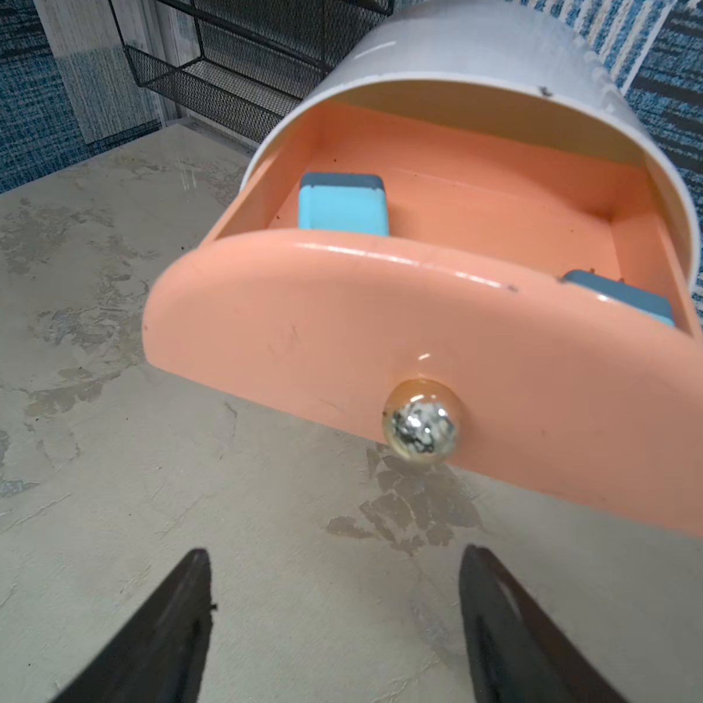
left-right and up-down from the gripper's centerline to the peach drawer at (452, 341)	Right: 27 mm / up: 45 mm.
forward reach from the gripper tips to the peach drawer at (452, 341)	26 mm.
